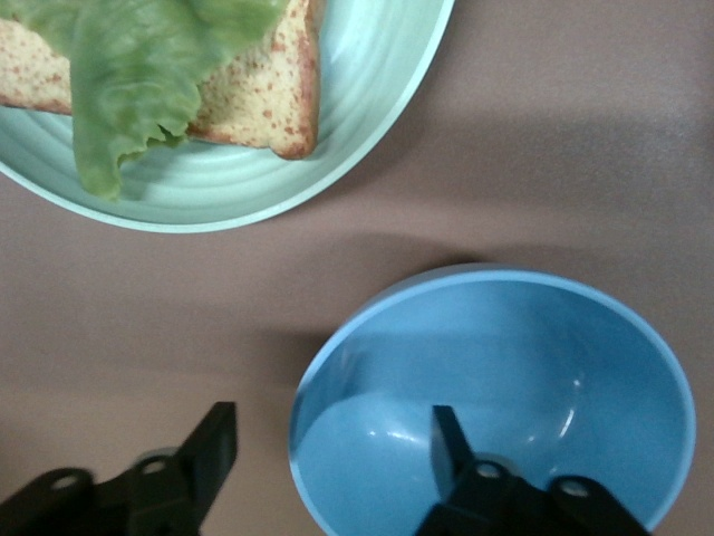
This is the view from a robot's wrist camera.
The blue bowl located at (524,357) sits 188 millimeters from the camera.
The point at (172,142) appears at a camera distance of 149 millimeters.
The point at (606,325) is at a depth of 150 millimeters.
